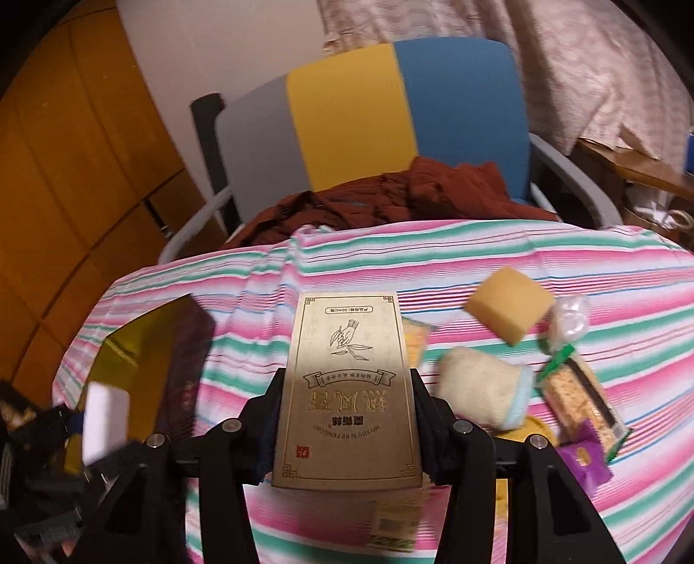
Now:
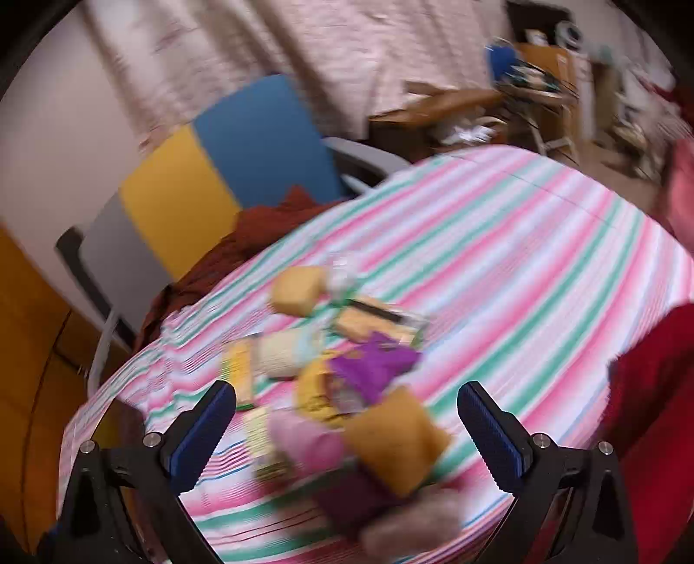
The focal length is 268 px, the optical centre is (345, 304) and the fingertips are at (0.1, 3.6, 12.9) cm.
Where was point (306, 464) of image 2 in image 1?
out of view
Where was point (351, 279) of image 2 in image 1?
[581, 333]
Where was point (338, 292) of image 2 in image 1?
[561, 340]
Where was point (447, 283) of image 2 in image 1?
[645, 394]
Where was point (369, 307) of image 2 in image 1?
[588, 383]
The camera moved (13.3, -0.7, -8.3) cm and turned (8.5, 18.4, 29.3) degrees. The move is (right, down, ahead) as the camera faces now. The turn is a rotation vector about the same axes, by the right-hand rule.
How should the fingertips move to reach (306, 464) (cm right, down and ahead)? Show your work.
Match in image 1: out of view, so can't triangulate
Depth ≈ 16.5 cm
Right of the camera ≈ -2.8 cm
Down from the camera ≈ 11.4 cm
From the fingertips = (right, down, depth) - fingertips = (-2.8, 11.4, 16.5) - (0.1, 3.6, 12.9) = (-2.9, 7.8, 3.6) cm
Is that point where the fingertips would close? no
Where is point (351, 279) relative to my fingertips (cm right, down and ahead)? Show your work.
Match in image 1: (581, 333)
Lens distortion: too large to triangulate
Depth ≈ 30.9 cm
Right of the camera = (x - centre x) × depth / focal length = (351 - 345) × 30.9 / 268 = 0.7 cm
Down from the camera = (y - centre y) × depth / focal length = (279 - 304) × 30.9 / 268 = -2.9 cm
From the fingertips = (right, down, depth) - fingertips = (0.7, -2.9, 30.9) - (0.1, 3.6, 12.9) = (0.6, -6.5, 18.0) cm
Is that point where the fingertips would close? no
